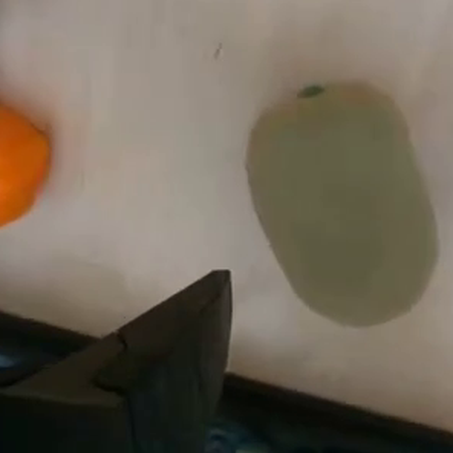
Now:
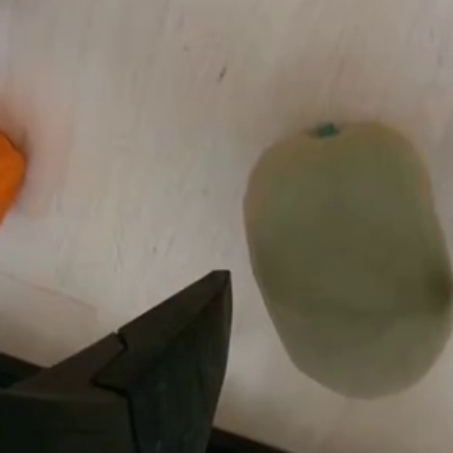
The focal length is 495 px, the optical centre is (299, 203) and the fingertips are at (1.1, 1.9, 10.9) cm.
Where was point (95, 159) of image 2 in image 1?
[112, 136]
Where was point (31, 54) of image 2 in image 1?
[48, 45]
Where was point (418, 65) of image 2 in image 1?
[392, 23]
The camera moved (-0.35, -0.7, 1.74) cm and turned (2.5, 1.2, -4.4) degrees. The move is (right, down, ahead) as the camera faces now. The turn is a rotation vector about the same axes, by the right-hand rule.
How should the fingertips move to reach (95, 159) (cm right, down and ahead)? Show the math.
Match in image 1: (112, 136)
Lens distortion: small, but the parallax is too slight for a reliable depth
Depth by eye ≈ 14.8 cm
Right of the camera = (x - centre x) × depth / focal length = (95 - 299) × 14.8 / 495 = -6.1 cm
Down from the camera = (y - centre y) × depth / focal length = (159 - 203) × 14.8 / 495 = -1.3 cm
From the fingertips = (right, down, depth) - fingertips = (-6.1, -1.3, 14.8) - (1.1, 1.9, 10.9) = (-7.2, -3.2, 3.9) cm
Is that point where the fingertips would close? no
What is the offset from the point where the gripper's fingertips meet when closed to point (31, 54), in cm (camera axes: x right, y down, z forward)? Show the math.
Match in image 1: (48, 45)
Lens distortion: small
With the camera's turn undone = (48, 45) rotated by (-2.5, -1.2, 4.4) degrees = (50, 48)
Parallax in x = 50 - 31 = 19 px
Pixels from centre = 50 - 299 = -249 px
Depth = (focal length × move right - pixels from centre × move ahead) / parallax = (495 × (-0.35) - (-249) × 1.74) / 19 = (-173.25 - (-433.26)) / 19 = 260.01 / 19 = 13.7 cm
Right of the camera = (x - centre x) × depth / focal length = (31 - 299) × 13.7 / 495 = -7.4 cm
Down from the camera = (y - centre y) × depth / focal length = (54 - 203) × 13.7 / 495 = -4.1 cm
From the fingertips = (right, down, depth) - fingertips = (-7.4, -4.1, 13.7) - (1.1, 1.9, 10.9) = (-8.5, -6.0, 2.8) cm
Is that point where the fingertips would close? no
